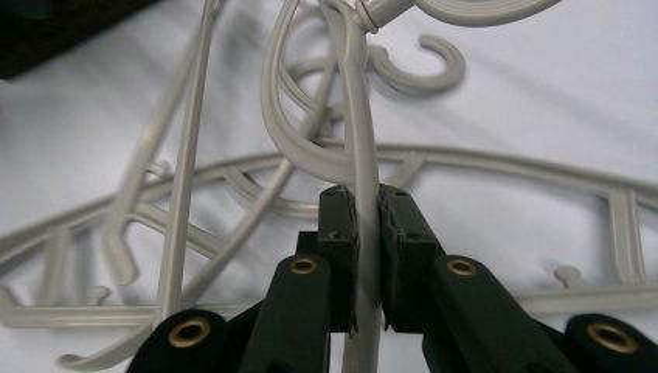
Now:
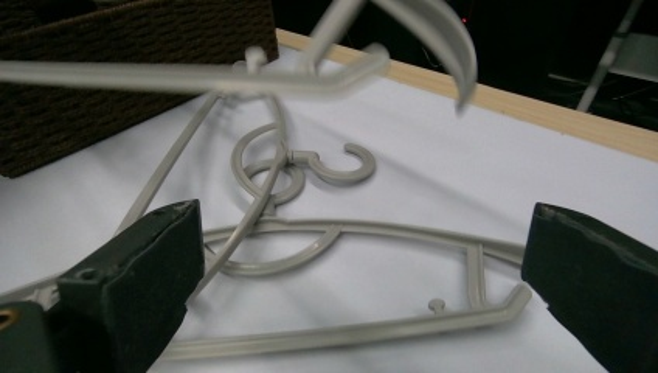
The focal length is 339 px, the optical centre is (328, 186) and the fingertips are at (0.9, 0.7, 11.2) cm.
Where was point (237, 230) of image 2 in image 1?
[286, 159]
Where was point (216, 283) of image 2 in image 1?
[266, 226]
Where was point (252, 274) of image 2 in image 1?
[311, 217]
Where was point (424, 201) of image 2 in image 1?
[537, 120]
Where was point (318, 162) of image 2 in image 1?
[387, 61]
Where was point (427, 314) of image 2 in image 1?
[553, 287]
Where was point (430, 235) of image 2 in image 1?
[553, 172]
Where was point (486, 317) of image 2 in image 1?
[647, 298]
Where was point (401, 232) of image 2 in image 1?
[510, 166]
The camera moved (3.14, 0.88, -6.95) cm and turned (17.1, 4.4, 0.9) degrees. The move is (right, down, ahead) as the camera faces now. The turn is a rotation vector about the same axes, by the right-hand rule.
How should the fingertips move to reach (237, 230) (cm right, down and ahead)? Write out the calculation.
Same point in image 1: (286, 159)
Lens distortion: small
Corrected for the turn = (286, 159) rotated by (-17.1, -4.4, -0.9) degrees = (258, 263)
Parallax in y = 263 - 230 = 33 px
Pixels from centre = 263 - 186 = 77 px
Depth = (focal length · move down - pixels from centre · move ahead) / parallax = (339 · 0.88 - 77 · (-6.95)) / 33 = (298.32 - (-535.15)) / 33 = 833.47 / 33 = 25.3 cm
Right of the camera = (x - centre x) · depth / focal length = (237 - 328) · 25.3 / 339 = -6.8 cm
Down from the camera = (y - centre y) · depth / focal length = (230 - 186) · 25.3 / 339 = 3.3 cm
From the fingertips = (right, down, depth) - fingertips = (-6.8, 3.3, 25.3) - (0.9, 0.7, 11.2) = (-7.7, 2.6, 14.1) cm
Between the fingers? no
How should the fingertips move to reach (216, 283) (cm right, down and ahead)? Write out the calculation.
Same point in image 1: (266, 226)
Lens distortion: small
Corrected for the turn = (266, 226) rotated by (-17.1, -4.4, -0.9) degrees = (233, 339)
Parallax in y = 339 - 283 = 56 px
Pixels from centre = 339 - 186 = 153 px
Depth = (focal length · move down - pixels from centre · move ahead) / parallax = (339 · 0.88 - 153 · (-6.95)) / 56 = (298.32 - (-1063.35)) / 56 = 1361.67 / 56 = 24.3 cm
Right of the camera = (x - centre x) · depth / focal length = (216 - 328) · 24.3 / 339 = -8.0 cm
Down from the camera = (y - centre y) · depth / focal length = (283 - 186) · 24.3 / 339 = 7.0 cm
From the fingertips = (right, down, depth) - fingertips = (-8.0, 7.0, 24.3) - (0.9, 0.7, 11.2) = (-8.9, 6.3, 13.1) cm
Between the fingers? no
